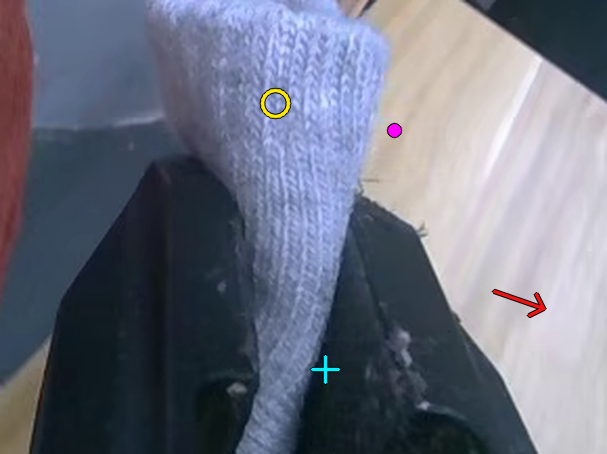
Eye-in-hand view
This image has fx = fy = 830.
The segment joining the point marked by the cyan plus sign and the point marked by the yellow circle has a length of 0.023m.
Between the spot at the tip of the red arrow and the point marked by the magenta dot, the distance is 0.098m.
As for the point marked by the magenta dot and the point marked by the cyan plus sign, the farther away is the point marked by the magenta dot.
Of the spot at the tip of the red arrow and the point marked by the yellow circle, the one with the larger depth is the spot at the tip of the red arrow.
